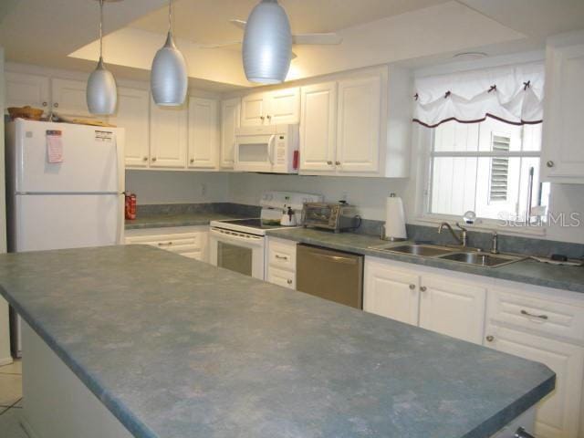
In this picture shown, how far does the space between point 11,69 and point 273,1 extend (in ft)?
10.5

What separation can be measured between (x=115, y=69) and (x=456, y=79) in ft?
8.49

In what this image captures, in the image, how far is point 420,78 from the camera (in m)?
3.53

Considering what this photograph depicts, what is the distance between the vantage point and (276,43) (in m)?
1.27

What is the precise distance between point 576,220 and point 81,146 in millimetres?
3259

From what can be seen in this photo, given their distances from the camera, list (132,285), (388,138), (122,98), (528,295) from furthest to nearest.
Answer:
(122,98) → (388,138) → (528,295) → (132,285)

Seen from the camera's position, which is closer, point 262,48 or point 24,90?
point 262,48

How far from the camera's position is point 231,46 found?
4176mm

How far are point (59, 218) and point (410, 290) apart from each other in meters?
2.43

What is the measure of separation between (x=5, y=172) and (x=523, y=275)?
3.40m

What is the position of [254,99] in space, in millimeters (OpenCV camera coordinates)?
(-344, -1090, 4441)

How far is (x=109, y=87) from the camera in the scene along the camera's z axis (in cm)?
214

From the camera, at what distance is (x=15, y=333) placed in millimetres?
3445

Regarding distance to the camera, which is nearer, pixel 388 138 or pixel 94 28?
pixel 94 28

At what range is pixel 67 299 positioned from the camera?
1690 millimetres

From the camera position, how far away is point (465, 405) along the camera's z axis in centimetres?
101

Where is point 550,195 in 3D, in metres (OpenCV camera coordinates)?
(1.54, -0.14, 2.91)

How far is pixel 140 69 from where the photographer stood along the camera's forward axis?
3854 millimetres

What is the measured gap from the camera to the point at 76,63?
366cm

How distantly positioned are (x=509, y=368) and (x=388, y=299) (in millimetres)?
1844

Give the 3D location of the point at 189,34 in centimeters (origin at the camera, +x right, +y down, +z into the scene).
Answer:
(-81, -146, 387)

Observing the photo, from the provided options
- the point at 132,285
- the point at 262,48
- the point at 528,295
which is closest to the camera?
the point at 262,48

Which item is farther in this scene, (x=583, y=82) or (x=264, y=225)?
(x=264, y=225)
